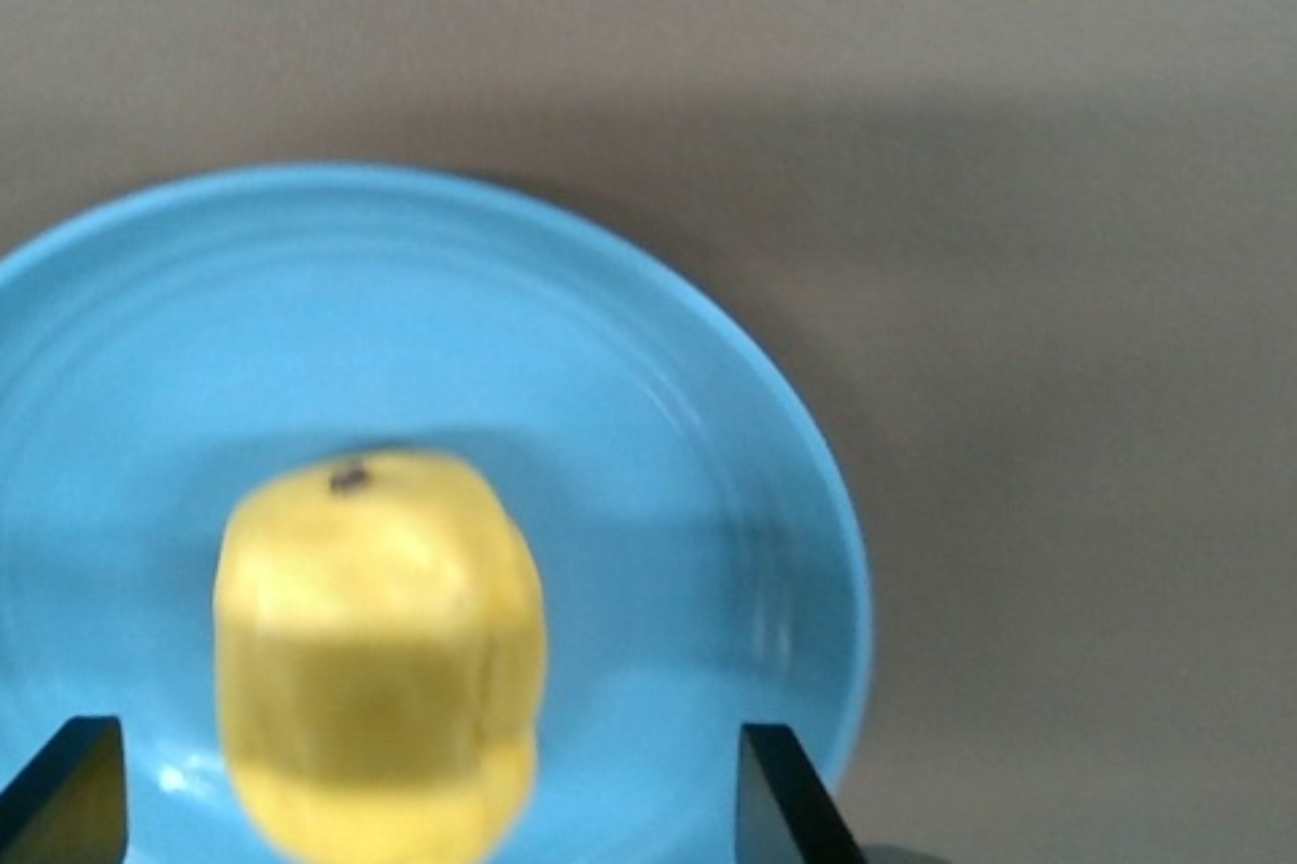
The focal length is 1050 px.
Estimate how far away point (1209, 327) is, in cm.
20.7
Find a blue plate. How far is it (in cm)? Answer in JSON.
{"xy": [208, 335], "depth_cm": 19.3}
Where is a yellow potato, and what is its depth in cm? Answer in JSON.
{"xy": [380, 609], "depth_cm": 16.8}
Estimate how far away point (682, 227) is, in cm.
19.7
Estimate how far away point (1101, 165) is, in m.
0.196
